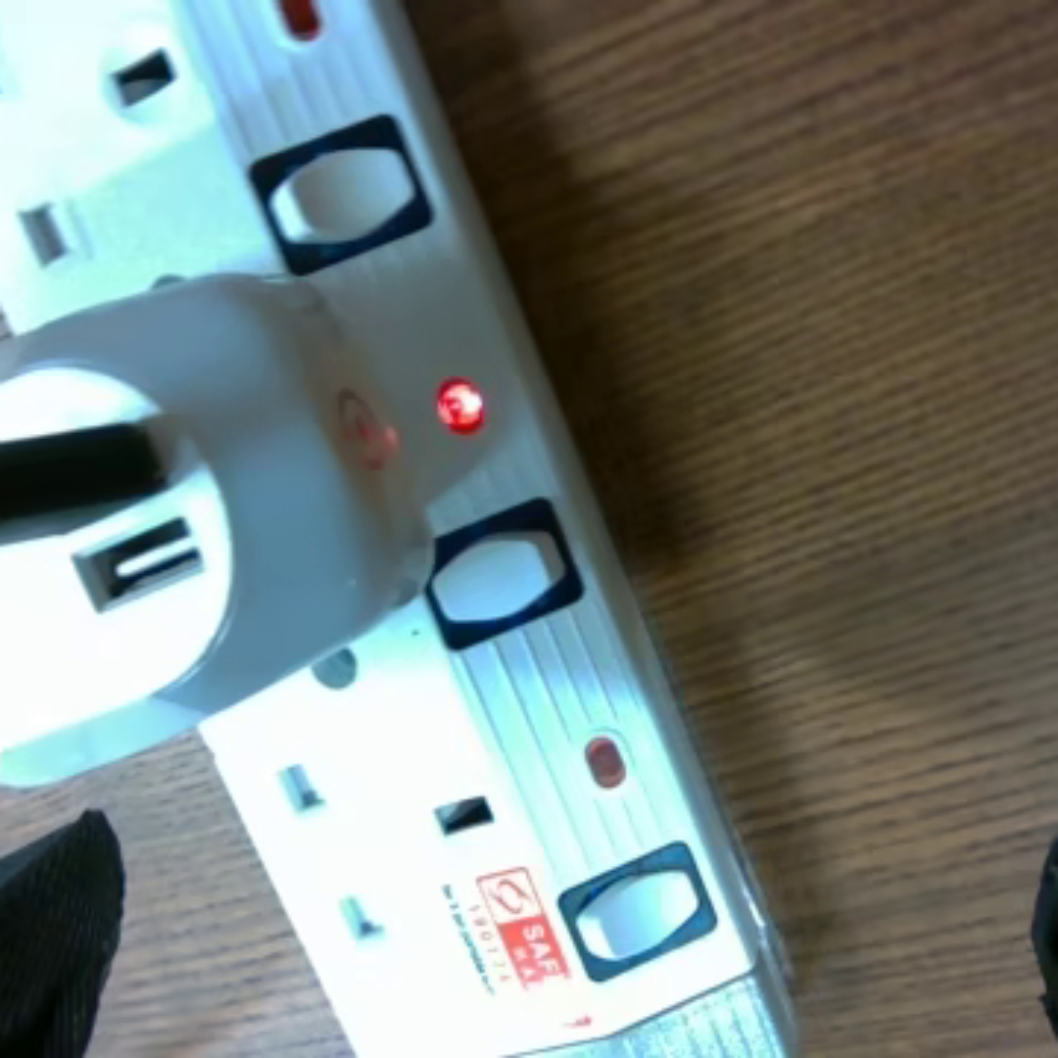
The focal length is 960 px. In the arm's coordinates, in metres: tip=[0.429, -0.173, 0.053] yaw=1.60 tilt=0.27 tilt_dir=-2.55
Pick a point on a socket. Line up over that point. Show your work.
Socket: at (592, 983)
Spot straight below the gripper: (625, 717)
Gap right in the image ≈ -0.004 m
Gap up in the image ≈ -0.040 m
Image right, in the arm's axes = (cos(yaw), sin(yaw)) = (cos(1.60), sin(1.60)) = (-0.029, 1.000)
Image up, in the arm's axes = (-sin(yaw), cos(yaw)) = (-1.000, -0.029)
Move = gap right · image right + gap up · image up = -0.004 · (-0.029, 1.000) + (-0.040) · (-1.000, -0.029) = (0.040, -0.003) m
Goal = tip + move = (0.429, -0.173) + (0.040, -0.003) = (0.469, -0.176) m
Distance to move = √(0.040² + (-0.003)²) = 0.040 m
Lined up before moving (within 0.02 m)? 0.040 ≥ 0.02, so no
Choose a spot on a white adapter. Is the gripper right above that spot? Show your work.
White adapter: at (121, 559)
Spot straight below the gripper: (625, 717)
Gap right in the image ≈ -0.049 m
Gap up in the image ≈ 0.029 m
Image right, in the arm's axes = (cos(yaw), sin(yaw)) = (cos(1.60), sin(1.60)) = (-0.029, 1.000)
Image up, in the arm's axes = (-sin(yaw), cos(yaw)) = (-1.000, -0.029)
Move = gap right · image right + gap up · image up = -0.049 · (-0.029, 1.000) + 0.029 · (-1.000, -0.029) = (-0.028, -0.050) m
Goal = tip + move = (0.429, -0.173) + (-0.028, -0.050) = (0.401, -0.223) m
Distance to move = √((-0.028)² + (-0.050)²) = 0.057 m
Lined up (within 0.02 m)? 0.057 ≥ 0.02, so no
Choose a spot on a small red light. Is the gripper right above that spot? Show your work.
Small red light: at (456, 407)
Spot straight below the gripper: (625, 717)
Gap right in the image ≈ -0.023 m
Gap up in the image ≈ 0.044 m
Image right, in the arm's axes = (cos(yaw), sin(yaw)) = (cos(1.60), sin(1.60)) = (-0.029, 1.000)
Image up, in the arm's axes = (-sin(yaw), cos(yaw)) = (-1.000, -0.029)
Move = gap right · image right + gap up · image up = -0.023 · (-0.029, 1.000) + 0.044 · (-1.000, -0.029) = (-0.043, -0.024) m
Goal = tip + move = (0.429, -0.173) + (-0.043, -0.024) = (0.386, -0.197) m
Distance to move = √((-0.043)² + (-0.024)²) = 0.049 m
Lined up (within 0.02 m)? 0.049 ≥ 0.02, so no
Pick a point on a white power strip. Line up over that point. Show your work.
White power strip: at (533, 765)
Spot straight below the gripper: (625, 717)
Gap right in the image ≈ -0.012 m
Gap up in the image ≈ -0.007 m
Image right, in the arm's axes = (cos(yaw), sin(yaw)) = (cos(1.60), sin(1.60)) = (-0.029, 1.000)
Image up, in the arm's axes = (-sin(yaw), cos(yaw)) = (-1.000, -0.029)
Move = gap right · image right + gap up · image up = -0.012 · (-0.029, 1.000) + (-0.007) · (-1.000, -0.029) = (0.007, -0.012) m
Goal = tip + move = (0.429, -0.173) + (0.007, -0.012) = (0.436, -0.185) m
Distance to move = √(0.007² + (-0.012)²) = 0.014 m
Lined up before moving (within 0.02 m)? 0.014 < 0.02, so yes
